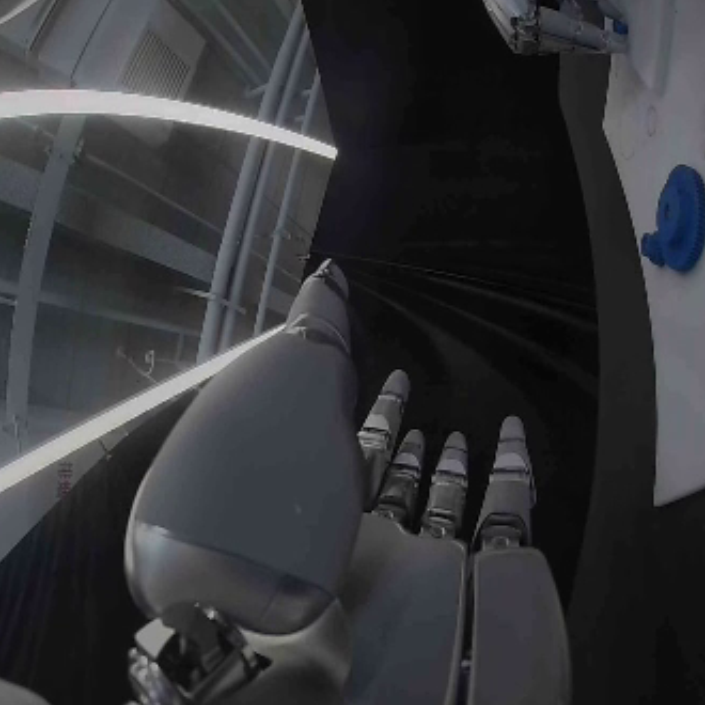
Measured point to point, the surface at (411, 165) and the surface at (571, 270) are 3 feet apart.
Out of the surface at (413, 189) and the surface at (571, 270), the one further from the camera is the surface at (413, 189).
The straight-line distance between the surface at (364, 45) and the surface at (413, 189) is 2 feet.
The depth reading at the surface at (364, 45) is 4 feet.
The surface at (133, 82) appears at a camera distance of 5 feet.
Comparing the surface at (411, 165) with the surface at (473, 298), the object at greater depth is the surface at (411, 165).
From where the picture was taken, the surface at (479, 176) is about 4 feet away.
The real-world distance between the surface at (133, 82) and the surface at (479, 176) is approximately 8 feet.
